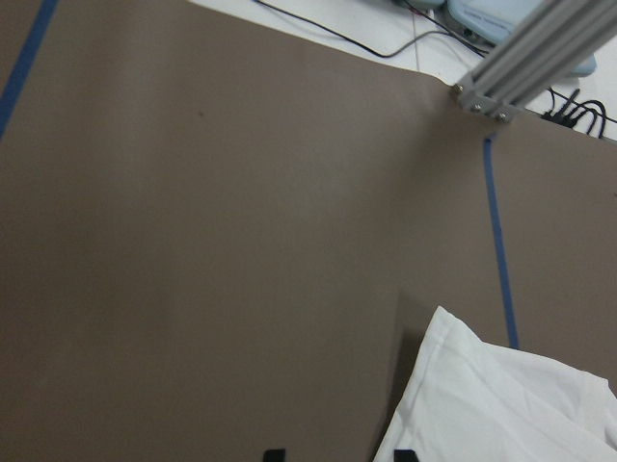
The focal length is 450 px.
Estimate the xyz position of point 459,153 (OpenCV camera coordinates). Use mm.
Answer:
(143, -76, 427)

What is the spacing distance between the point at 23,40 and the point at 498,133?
427 millimetres

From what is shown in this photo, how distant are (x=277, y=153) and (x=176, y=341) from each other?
0.16 metres

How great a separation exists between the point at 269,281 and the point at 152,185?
10.4 centimetres

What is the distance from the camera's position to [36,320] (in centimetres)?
24.9

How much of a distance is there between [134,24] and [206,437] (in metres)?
0.32

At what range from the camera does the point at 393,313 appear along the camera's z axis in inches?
12.96

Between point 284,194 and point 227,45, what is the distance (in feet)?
0.50

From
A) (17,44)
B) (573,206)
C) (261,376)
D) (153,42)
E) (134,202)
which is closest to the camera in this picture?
(261,376)

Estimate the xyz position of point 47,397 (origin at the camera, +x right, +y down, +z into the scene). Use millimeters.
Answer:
(-138, 87, 236)

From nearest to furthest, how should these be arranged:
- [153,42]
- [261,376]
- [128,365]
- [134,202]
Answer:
[128,365], [261,376], [134,202], [153,42]

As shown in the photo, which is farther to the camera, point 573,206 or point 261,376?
point 573,206

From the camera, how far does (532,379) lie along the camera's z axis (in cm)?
34.7

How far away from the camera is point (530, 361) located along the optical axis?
350 mm

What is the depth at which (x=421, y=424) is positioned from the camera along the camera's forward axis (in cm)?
29.8

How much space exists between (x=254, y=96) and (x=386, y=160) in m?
0.12

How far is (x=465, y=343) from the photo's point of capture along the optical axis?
1.094 feet

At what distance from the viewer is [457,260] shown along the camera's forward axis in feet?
1.22

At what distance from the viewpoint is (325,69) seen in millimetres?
421

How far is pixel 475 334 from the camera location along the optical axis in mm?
348

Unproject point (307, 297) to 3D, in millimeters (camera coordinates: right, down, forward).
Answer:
(-1, 44, 310)

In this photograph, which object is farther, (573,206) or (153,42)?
(573,206)

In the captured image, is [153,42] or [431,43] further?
[431,43]
